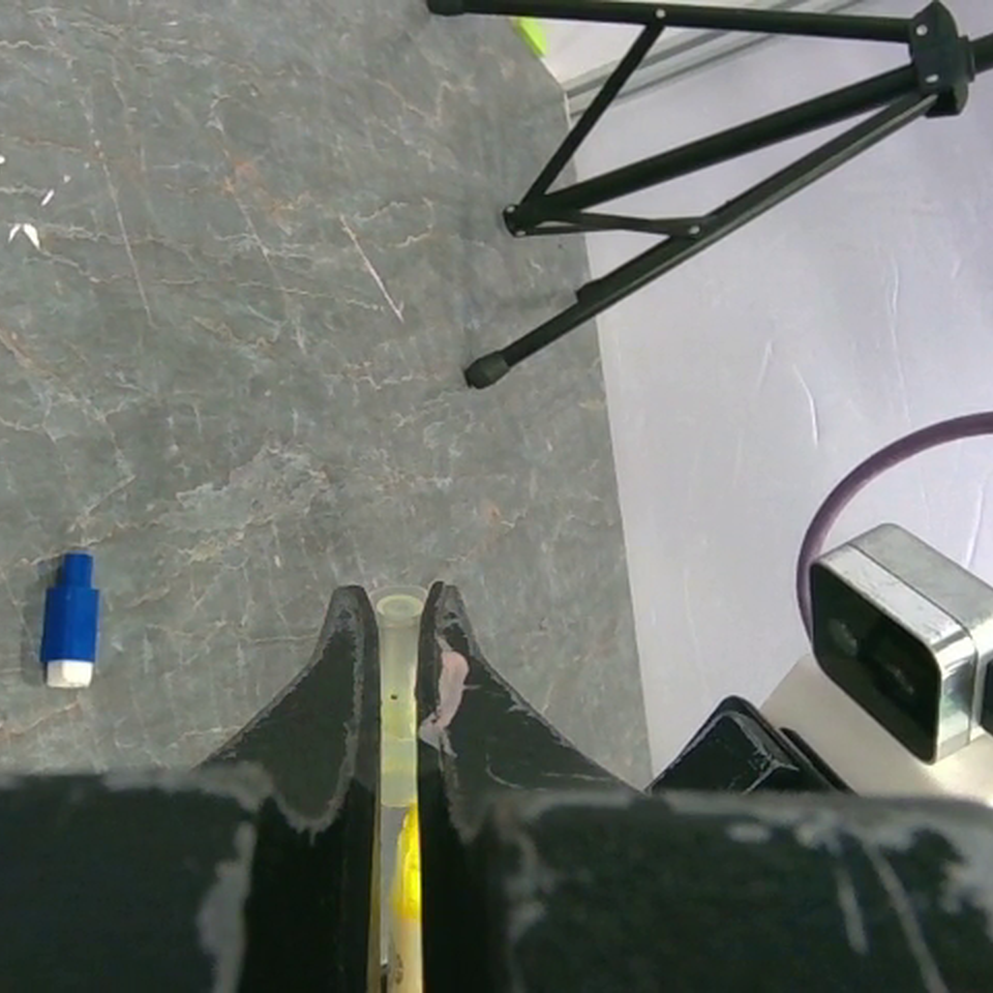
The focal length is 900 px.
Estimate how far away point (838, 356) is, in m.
0.74
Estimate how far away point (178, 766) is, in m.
0.32
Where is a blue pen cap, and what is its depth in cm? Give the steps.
Location: (69, 609)
Opposite edges: (66, 688), (73, 553)
Apparent span = √((73 - 66)² + (688 - 553)²) = 135 px
Physical span ≈ 4.2 cm
Distance from the camera = focal length × physical span / apparent span = 900 × 4.2 / 135 = 28.0 cm
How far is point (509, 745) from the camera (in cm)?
8.2
